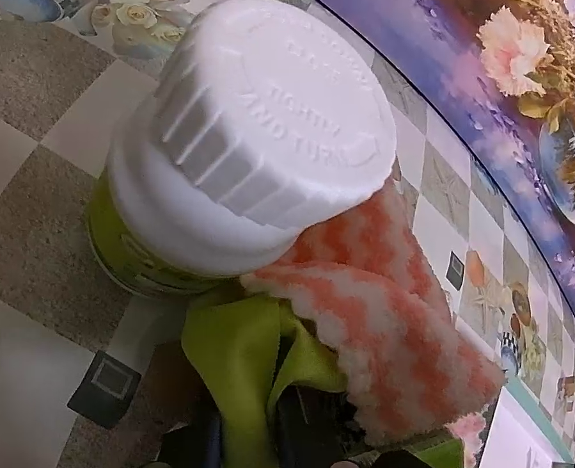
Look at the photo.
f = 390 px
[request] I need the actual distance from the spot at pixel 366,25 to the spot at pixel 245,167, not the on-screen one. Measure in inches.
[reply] Between the spot at pixel 366,25 and the spot at pixel 245,167, the distance is 11.6 inches.
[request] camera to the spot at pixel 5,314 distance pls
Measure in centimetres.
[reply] The distance between the lens and the spot at pixel 5,314 is 11.0 centimetres.
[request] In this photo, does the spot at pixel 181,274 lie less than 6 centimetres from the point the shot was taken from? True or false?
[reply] False
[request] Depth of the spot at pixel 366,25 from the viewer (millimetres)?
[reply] The depth of the spot at pixel 366,25 is 294 millimetres.
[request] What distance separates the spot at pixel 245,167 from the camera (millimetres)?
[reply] Relative to the camera, the spot at pixel 245,167 sits at a depth of 63 millimetres.
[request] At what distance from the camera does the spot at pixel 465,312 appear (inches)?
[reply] The distance from the camera to the spot at pixel 465,312 is 10.7 inches.
